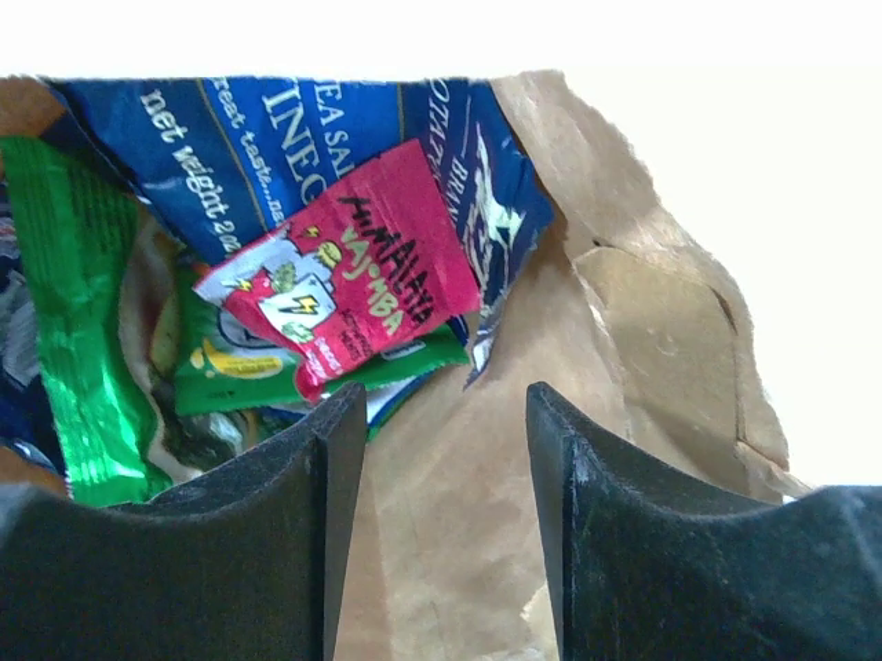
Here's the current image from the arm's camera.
Taking horizontal pixel position as a number rising toward the right, does the green packet near <230, 371> score higher than the red packet near <365, 269>?
No.
If I draw an arrow from the green packet near <230, 371> to the gripper, does it point left or right?
Right.
Excluding the object nearer the right edge of the view, which one remains, the blue packet near <498, 205> or the red packet near <365, 269>?
The red packet.
Pulled directly away from the camera, would the blue packet near <498, 205> lead the way ahead of the green packet near <230, 371>?
No.
Cutting a taut straight cable from the camera to each object, which object, the blue packet near <498, 205> or the red packet near <365, 269>, gets the longer cable?
The red packet.
